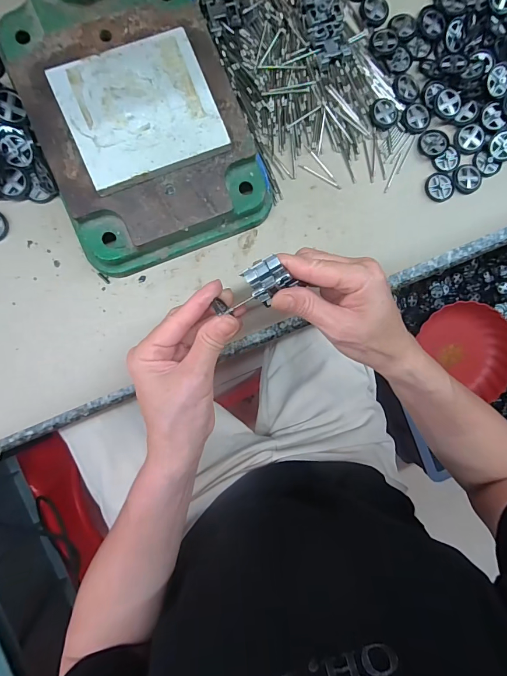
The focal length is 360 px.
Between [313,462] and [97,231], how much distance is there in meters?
0.344

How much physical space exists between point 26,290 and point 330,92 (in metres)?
0.322

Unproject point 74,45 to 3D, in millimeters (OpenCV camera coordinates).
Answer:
(-135, -222, 270)

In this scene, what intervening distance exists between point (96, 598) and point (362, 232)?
38.7cm

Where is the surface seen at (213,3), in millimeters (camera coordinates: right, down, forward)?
(-34, -288, 307)

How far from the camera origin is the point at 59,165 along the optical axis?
0.268 metres

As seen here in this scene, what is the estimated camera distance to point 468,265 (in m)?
0.782

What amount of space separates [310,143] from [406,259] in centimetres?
14.1

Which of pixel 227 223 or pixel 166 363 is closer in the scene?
pixel 166 363

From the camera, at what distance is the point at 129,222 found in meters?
0.273

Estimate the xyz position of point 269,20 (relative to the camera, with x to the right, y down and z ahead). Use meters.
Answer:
(0.014, -0.284, 0.318)

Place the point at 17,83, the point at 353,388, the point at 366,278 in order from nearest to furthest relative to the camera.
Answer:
1. the point at 366,278
2. the point at 17,83
3. the point at 353,388

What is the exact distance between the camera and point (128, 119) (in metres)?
0.262

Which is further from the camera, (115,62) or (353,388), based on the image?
(353,388)

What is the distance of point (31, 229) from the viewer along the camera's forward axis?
0.998 feet

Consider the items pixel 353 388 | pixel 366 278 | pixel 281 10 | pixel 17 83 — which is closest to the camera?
pixel 366 278

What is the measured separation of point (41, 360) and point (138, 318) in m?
0.089

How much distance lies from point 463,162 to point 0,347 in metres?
0.452

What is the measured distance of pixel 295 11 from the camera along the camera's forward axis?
31.9cm

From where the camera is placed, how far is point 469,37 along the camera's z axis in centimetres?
33.3

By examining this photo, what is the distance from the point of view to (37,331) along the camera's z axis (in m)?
0.305

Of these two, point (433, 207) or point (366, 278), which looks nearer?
point (366, 278)

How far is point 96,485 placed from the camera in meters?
0.435
